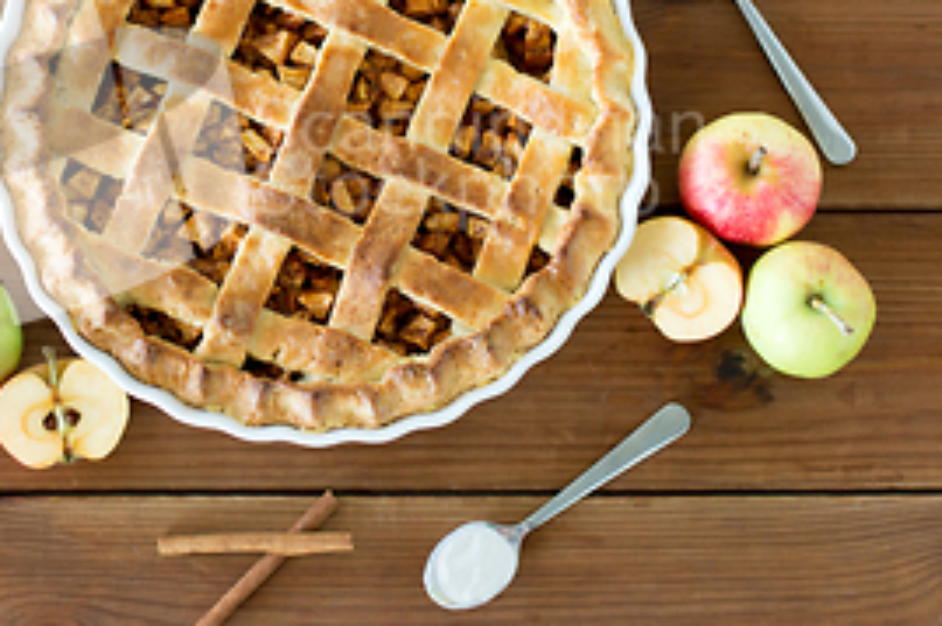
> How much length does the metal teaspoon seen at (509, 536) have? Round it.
Around 14 centimetres, longest side.
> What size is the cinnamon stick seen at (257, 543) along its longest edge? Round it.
I'd say 8 centimetres.
